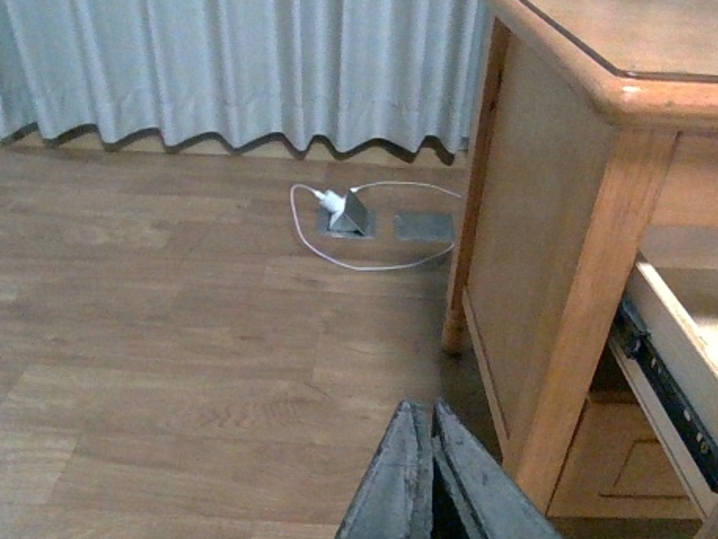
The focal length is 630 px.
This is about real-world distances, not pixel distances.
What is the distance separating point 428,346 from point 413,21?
30.31 inches

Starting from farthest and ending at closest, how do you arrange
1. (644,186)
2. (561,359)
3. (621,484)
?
(621,484)
(561,359)
(644,186)

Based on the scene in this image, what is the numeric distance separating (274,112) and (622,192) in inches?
48.01

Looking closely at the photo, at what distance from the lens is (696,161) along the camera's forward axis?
0.38 metres

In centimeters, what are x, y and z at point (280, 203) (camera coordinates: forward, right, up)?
(134.6, -16.7, 13.9)

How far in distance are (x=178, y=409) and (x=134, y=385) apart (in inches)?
3.28

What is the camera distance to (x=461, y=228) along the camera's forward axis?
83.2 centimetres

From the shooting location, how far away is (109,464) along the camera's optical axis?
746mm

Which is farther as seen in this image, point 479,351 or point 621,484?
point 479,351

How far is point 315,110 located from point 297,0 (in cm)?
24.3

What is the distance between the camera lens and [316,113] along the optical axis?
1.50 m

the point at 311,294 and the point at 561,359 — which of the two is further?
the point at 311,294

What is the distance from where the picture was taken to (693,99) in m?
0.34

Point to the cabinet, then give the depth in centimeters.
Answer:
[558, 219], 46.5 centimeters

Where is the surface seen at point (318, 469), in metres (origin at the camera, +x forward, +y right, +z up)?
(0.758, -0.050, -0.245)

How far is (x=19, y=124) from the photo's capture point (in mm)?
1502

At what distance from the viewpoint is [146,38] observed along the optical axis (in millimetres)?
1397

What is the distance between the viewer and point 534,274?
0.52 m
